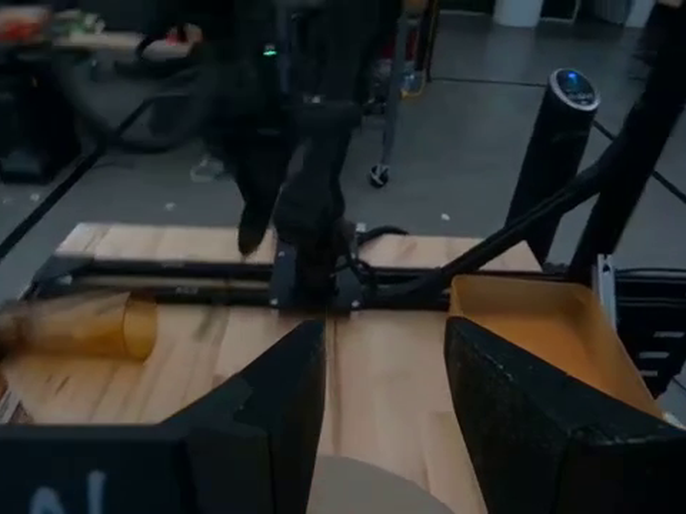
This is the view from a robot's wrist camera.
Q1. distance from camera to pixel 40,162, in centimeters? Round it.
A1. ~239 centimeters

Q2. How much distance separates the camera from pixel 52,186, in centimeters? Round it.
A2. ~243 centimeters

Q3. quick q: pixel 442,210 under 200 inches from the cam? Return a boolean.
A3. True

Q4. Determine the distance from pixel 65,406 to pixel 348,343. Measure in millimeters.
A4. ~323 millimeters

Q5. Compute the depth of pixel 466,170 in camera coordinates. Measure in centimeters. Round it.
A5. ~291 centimeters

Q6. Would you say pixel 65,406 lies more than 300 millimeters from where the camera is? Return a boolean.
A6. True

